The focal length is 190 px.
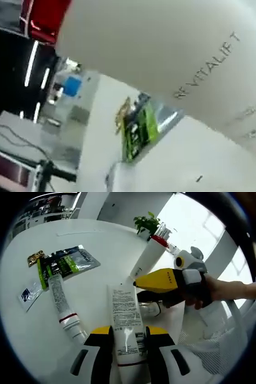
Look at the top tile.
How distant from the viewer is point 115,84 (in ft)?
1.912

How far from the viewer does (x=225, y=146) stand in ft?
0.411

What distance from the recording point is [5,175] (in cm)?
58.7

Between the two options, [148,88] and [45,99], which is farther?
[45,99]

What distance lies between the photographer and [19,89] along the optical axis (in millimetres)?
4437

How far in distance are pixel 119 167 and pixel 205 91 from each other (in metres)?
0.202

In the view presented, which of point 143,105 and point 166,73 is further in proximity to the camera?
point 143,105

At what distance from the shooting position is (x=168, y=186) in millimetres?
162

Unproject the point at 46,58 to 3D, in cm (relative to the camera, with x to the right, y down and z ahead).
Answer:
(-205.7, -103.6, 462.0)

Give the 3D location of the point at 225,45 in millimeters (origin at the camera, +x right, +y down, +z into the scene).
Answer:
(21, -13, 39)

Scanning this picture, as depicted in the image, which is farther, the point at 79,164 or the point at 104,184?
the point at 79,164

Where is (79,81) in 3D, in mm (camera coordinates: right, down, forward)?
(-786, -251, 3097)

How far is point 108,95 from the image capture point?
0.618 m

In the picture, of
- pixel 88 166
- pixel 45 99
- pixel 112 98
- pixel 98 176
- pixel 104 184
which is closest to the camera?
pixel 104 184

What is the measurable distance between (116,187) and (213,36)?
21.0 cm

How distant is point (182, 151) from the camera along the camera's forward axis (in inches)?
6.62

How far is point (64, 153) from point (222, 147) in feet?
13.849

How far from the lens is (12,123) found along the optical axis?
412.3 centimetres

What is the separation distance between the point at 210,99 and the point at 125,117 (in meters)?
0.308

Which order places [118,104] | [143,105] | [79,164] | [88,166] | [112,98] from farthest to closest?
[79,164], [112,98], [88,166], [118,104], [143,105]

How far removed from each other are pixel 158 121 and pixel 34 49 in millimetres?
4811

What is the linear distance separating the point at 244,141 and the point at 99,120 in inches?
21.72

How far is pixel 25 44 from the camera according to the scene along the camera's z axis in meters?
4.008
